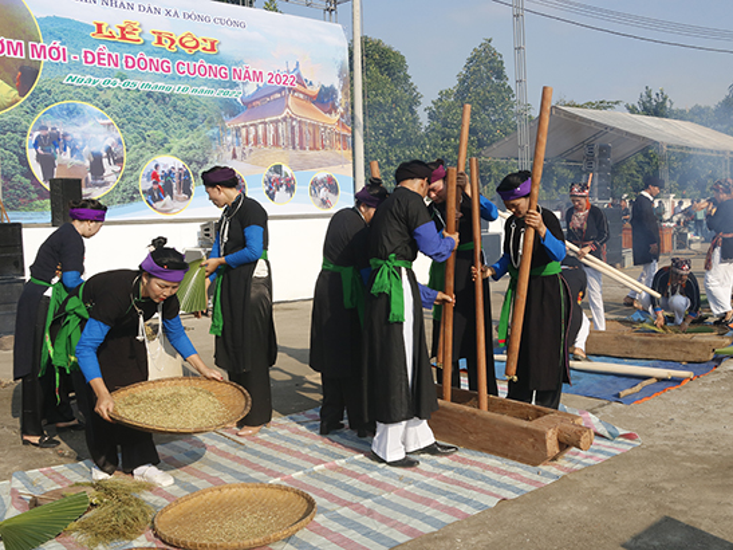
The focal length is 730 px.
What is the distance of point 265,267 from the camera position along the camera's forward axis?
5.00 metres

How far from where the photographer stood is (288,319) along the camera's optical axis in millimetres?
10003

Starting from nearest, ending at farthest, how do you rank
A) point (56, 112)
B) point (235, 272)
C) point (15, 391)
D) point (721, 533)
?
point (721, 533), point (235, 272), point (15, 391), point (56, 112)

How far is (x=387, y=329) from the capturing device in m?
4.19

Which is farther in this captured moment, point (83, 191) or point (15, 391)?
point (83, 191)

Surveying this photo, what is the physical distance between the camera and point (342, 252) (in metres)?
4.88

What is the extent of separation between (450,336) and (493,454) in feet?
2.59

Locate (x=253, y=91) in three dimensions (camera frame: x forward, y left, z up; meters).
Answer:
(12.78, 1.95, 3.18)

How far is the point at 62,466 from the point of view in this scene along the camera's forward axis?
4.41 metres

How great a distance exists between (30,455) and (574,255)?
16.3 feet

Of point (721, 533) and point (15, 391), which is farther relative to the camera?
point (15, 391)

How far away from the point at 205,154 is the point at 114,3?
2.63 metres

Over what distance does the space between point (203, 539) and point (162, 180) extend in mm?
9359

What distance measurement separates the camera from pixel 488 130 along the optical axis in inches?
1742

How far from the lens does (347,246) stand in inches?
192

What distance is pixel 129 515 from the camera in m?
3.44

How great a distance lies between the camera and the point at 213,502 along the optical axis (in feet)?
12.0

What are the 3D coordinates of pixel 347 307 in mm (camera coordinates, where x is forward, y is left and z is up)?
(4849, 123, -217)

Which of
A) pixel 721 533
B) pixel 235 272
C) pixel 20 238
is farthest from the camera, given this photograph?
pixel 20 238

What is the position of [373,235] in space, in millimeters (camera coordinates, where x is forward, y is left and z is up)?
(4291, -40, 232)

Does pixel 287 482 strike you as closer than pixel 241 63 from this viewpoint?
Yes

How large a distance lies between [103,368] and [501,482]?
2214mm

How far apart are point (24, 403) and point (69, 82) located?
285 inches
